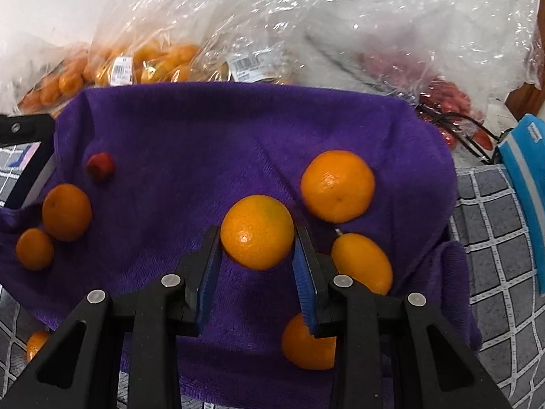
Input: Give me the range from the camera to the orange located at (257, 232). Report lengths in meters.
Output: Roughly 0.100 m.
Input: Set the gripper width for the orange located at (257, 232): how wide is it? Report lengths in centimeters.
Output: Looks like 3.3 cm.
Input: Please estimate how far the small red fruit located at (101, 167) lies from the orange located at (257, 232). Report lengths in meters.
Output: They're about 0.140 m apart.
